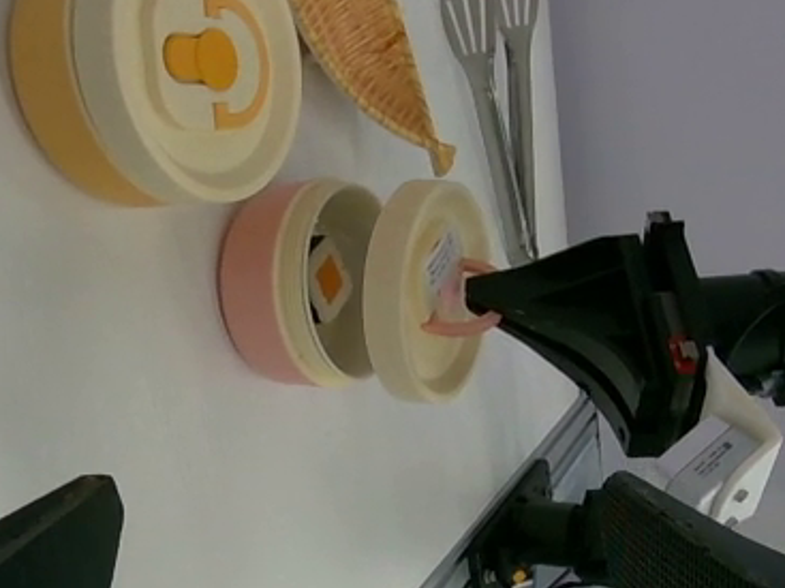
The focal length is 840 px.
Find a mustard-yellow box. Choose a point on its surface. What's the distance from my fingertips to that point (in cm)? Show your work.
Where the fingertips would meet: at (352, 496), depth ≈ 14.9 cm
Mustard-yellow box: at (58, 56), depth ≈ 31.1 cm
Ahead = object depth - fingertip depth = 31.1 - 14.9 = 16.2 cm
Right of the fingertips ≈ -10.9 cm
Down from the fingertips ≈ -14.3 cm
Straight-line distance = √(ahead² + right² + down²) = √(16.2² + (-10.9)² + (-14.3)²) = 24.2 cm
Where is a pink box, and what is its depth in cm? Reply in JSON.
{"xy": [257, 281], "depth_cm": 42.9}
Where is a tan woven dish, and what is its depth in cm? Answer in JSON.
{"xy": [341, 3], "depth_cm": 52.1}
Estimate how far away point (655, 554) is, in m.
0.122
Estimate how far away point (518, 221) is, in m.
0.782
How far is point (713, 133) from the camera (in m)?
0.883
